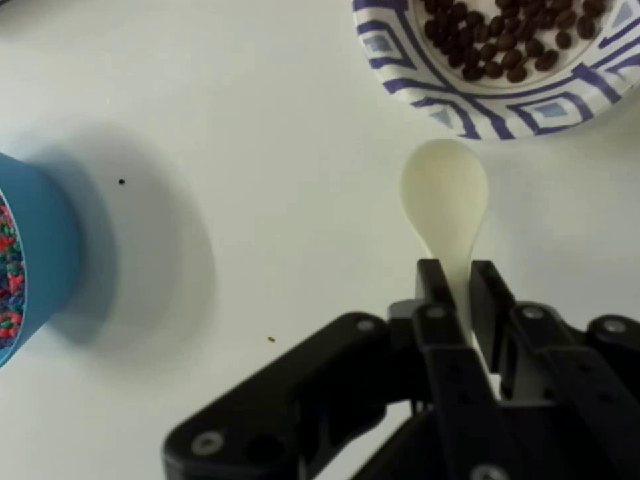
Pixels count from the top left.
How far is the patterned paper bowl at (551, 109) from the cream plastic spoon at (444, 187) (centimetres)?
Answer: 7.1
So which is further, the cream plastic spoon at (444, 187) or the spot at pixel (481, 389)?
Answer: cream plastic spoon at (444, 187)
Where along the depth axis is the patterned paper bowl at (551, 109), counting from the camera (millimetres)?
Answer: 215
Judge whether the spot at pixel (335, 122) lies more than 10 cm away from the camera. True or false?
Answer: True.
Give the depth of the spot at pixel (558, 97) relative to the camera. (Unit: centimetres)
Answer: 22.0
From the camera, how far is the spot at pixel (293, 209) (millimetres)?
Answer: 309
